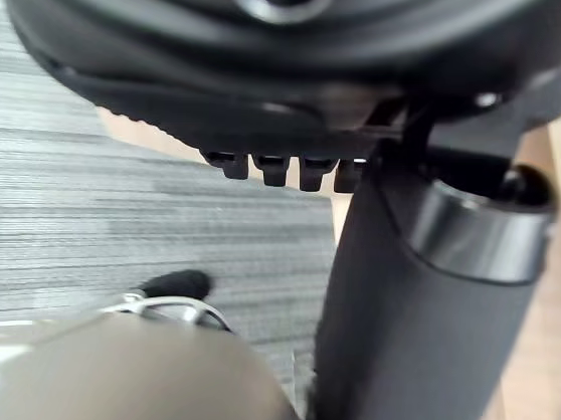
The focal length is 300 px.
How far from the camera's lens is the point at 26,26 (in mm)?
46

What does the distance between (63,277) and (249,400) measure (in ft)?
1.853

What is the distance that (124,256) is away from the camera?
1.769 ft

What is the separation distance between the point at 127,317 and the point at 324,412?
85 millimetres

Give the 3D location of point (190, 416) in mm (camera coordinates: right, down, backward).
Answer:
(-18, 41, -59)

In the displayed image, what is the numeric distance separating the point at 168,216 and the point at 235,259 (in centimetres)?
14.8

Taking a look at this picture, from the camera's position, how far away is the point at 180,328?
0.361 feet

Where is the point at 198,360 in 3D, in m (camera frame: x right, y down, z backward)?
(-0.021, 0.039, -0.078)

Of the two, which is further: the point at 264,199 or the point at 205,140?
the point at 264,199

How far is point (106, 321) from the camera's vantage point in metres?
0.104

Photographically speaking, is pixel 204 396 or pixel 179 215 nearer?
pixel 204 396

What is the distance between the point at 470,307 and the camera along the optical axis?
0.040 meters

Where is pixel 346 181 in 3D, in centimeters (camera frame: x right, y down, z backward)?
(2.5, -1.1, -11.1)

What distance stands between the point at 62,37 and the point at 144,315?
0.107 metres

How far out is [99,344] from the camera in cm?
8.1

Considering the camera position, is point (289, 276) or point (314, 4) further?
point (289, 276)

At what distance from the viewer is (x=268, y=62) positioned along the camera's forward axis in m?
0.042

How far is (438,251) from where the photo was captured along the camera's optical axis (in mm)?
41

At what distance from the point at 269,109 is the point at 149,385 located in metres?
0.063

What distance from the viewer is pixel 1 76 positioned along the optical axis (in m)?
0.537

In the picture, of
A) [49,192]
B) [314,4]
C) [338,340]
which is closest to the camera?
[314,4]

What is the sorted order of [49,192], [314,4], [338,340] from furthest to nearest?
[49,192] → [338,340] → [314,4]

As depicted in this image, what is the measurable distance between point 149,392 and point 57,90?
65.7 cm
